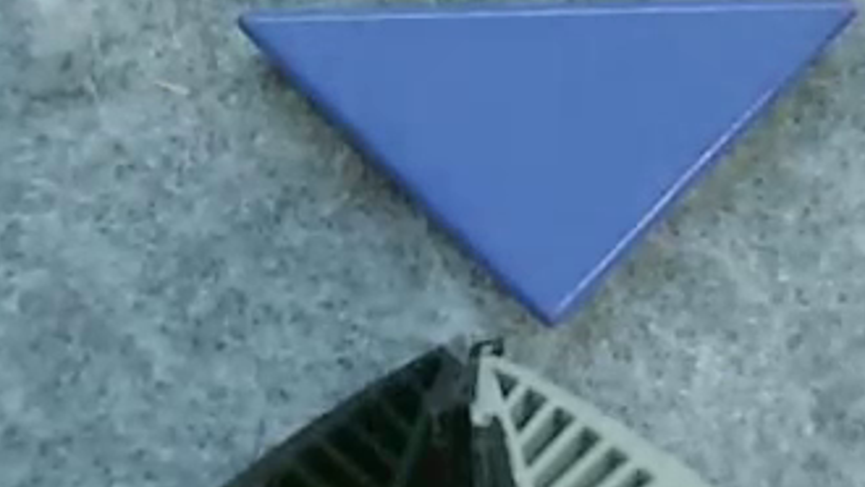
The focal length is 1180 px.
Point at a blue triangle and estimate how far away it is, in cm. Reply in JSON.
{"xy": [551, 116], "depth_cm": 11.4}
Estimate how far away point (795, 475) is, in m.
0.124
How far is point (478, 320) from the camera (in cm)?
12.7
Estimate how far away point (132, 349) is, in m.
0.128
